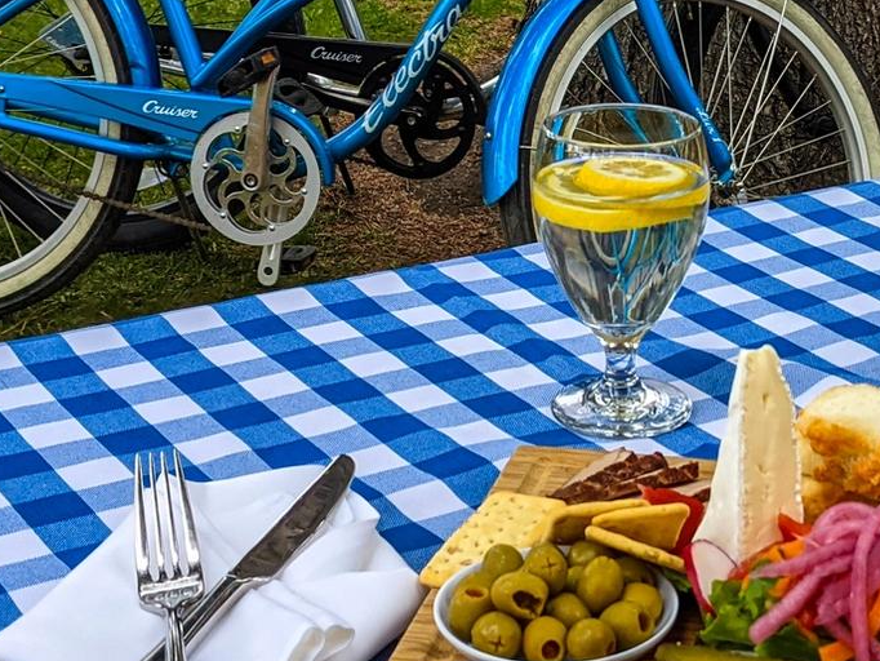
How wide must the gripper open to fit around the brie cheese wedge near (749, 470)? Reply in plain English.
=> Looks like 3.4cm.
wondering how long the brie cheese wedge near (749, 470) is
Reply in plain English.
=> Approximately 9.8cm.
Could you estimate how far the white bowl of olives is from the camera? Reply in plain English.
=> Estimated at 93.6cm.
